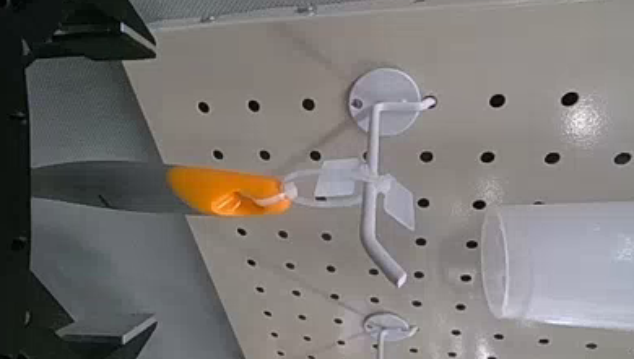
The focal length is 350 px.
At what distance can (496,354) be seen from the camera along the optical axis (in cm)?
25.3

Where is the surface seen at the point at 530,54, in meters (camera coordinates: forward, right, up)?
(0.142, 0.088, 0.052)

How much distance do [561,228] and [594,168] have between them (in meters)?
0.111

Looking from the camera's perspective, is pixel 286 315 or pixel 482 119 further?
pixel 286 315

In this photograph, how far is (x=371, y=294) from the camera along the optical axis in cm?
24.4

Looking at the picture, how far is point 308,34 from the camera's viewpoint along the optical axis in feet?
0.518

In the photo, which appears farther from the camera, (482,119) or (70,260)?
(70,260)

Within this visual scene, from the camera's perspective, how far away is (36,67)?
0.767 ft

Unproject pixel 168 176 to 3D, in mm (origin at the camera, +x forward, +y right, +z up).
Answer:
(125, -52, 1)

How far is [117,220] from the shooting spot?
0.310m

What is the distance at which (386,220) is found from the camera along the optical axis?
20.5cm

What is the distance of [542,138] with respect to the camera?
0.159 meters

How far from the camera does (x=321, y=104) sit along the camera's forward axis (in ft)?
0.572

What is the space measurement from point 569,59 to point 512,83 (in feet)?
0.071

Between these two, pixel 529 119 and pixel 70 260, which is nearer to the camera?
pixel 529 119

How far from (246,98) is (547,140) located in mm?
146
